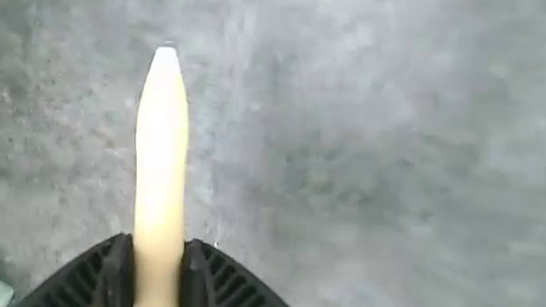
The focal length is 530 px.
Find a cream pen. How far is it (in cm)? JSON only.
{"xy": [161, 149], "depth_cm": 12.2}
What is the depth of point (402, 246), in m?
0.181
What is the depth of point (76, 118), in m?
0.176
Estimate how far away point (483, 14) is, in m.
0.172
